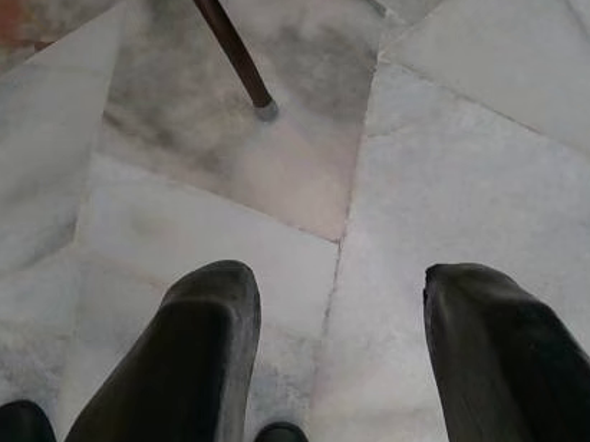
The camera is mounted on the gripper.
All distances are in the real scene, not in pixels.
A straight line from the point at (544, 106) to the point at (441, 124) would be 12.7 centimeters long.
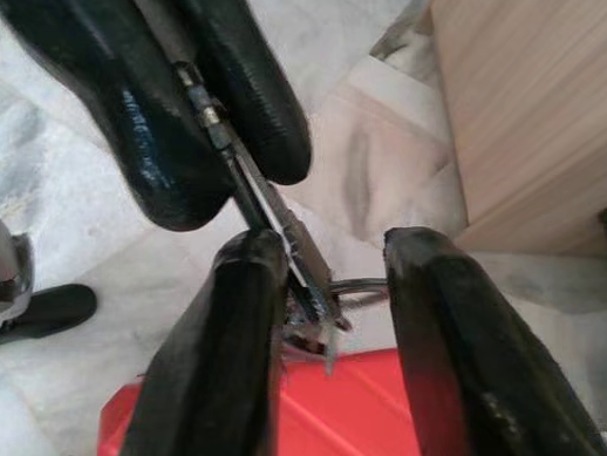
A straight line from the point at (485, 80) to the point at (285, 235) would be 81.7 centimeters long.
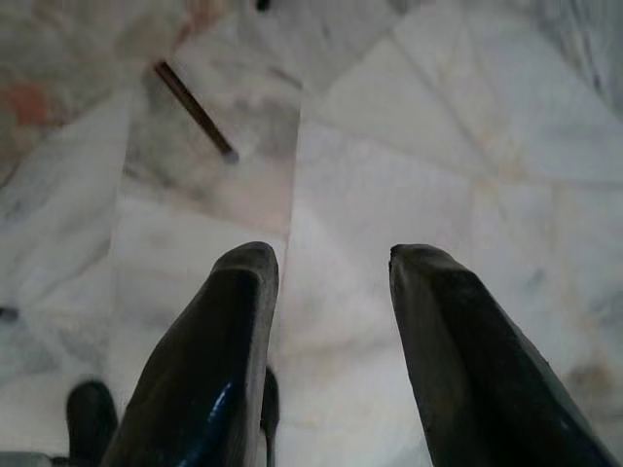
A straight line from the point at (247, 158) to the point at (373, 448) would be 53.9 centimeters long.
